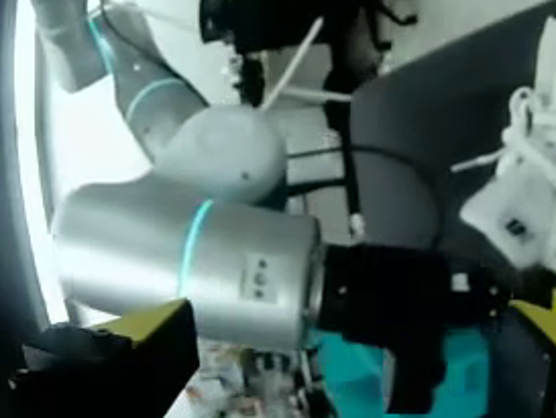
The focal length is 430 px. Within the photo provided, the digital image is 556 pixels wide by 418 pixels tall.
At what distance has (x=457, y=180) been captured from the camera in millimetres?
529

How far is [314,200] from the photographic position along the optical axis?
3.289 metres

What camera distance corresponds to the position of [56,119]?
9.796 feet

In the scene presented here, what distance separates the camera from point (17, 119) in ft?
8.221

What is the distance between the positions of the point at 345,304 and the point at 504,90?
0.985 ft

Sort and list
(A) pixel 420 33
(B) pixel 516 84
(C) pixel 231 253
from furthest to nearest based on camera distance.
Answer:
(A) pixel 420 33 > (B) pixel 516 84 > (C) pixel 231 253

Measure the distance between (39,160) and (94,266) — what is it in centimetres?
329.1

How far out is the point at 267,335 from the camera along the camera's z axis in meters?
0.261

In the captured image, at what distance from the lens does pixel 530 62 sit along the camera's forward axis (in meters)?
0.343

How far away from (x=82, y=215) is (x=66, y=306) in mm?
3430

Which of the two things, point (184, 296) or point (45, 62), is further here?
point (45, 62)

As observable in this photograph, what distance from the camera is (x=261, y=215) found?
27.9 centimetres

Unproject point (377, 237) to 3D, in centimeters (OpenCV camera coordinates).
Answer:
(20.8, 6.2, 88.8)

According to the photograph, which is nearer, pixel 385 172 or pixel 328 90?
pixel 385 172

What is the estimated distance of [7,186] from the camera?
2715mm

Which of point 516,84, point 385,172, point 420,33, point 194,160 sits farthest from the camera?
point 420,33

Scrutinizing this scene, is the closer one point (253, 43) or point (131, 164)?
point (253, 43)

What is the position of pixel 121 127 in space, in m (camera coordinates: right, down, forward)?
(-1.194, -0.570, 3.051)

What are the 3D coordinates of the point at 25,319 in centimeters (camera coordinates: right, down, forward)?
(-198.0, 90.0, 286.1)

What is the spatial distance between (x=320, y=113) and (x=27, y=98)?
221.6 cm

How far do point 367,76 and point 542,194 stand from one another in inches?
105.10

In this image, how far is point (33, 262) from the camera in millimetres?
2649

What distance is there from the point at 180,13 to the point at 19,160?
62.78 inches
